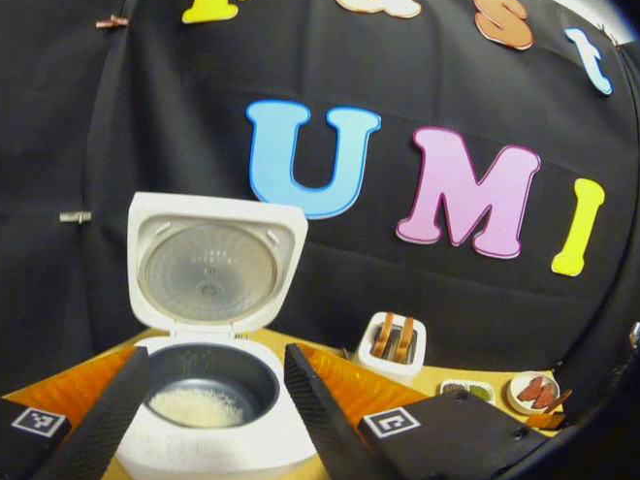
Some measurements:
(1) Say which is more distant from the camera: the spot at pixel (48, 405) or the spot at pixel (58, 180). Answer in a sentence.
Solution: The spot at pixel (58, 180), it's more distant.
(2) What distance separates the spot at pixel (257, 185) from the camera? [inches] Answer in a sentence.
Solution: It's 29.1 in away.
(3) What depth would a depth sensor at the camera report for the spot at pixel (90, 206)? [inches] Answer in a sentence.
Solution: The depth is 29.3 in.
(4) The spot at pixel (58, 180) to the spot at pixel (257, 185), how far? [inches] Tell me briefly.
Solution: About 22.8 in, straight-line.
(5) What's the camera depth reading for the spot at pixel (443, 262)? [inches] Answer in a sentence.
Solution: The camera is 28.2 in from the spot at pixel (443, 262).
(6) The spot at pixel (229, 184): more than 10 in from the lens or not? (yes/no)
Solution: Yes
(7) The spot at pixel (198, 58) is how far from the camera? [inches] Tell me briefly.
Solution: About 26.4 in.
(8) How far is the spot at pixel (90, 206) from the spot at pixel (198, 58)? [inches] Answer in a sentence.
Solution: That's roughly 24.0 in.
